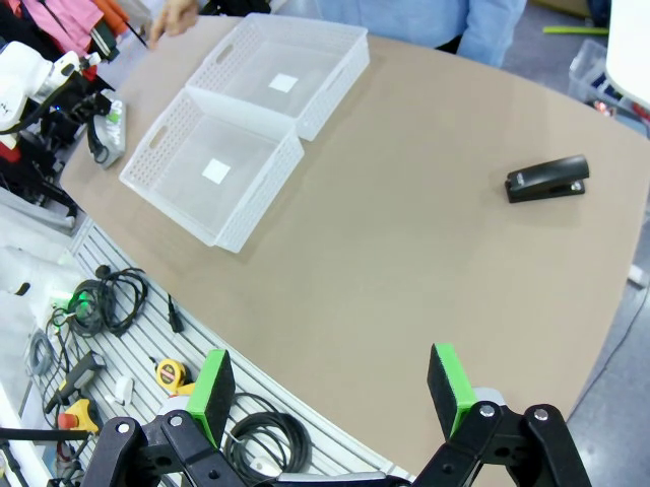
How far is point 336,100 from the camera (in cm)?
57.4

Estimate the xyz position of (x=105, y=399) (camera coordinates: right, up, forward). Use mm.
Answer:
(-522, -352, 716)

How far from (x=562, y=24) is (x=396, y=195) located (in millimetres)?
2005

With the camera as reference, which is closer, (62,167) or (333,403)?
(333,403)

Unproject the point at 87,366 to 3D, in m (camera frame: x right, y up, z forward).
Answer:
(-0.554, -0.271, 0.706)

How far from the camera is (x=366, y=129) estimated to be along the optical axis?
55.5 centimetres

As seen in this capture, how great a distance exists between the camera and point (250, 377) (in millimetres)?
637

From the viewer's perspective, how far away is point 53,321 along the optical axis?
2.445 feet

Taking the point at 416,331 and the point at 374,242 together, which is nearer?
the point at 416,331

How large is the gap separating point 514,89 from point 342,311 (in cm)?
43.9

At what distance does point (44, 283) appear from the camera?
28.46 inches

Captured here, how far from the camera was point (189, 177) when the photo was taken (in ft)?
2.093

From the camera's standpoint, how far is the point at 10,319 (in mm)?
1540

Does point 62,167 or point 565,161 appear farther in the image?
point 62,167

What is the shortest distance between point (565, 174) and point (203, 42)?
839 millimetres

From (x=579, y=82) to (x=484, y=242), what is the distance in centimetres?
146.0

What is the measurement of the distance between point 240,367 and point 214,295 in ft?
0.588

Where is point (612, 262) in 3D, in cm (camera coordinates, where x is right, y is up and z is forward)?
(37.8, -1.5, 38.3)

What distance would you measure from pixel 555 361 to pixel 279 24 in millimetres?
728

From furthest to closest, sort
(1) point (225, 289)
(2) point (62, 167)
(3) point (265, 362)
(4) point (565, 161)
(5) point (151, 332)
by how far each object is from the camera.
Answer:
1. (2) point (62, 167)
2. (5) point (151, 332)
3. (1) point (225, 289)
4. (3) point (265, 362)
5. (4) point (565, 161)

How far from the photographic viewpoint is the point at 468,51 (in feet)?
1.886

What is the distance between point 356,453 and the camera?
1.763ft

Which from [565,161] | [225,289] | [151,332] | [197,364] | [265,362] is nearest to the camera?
[565,161]
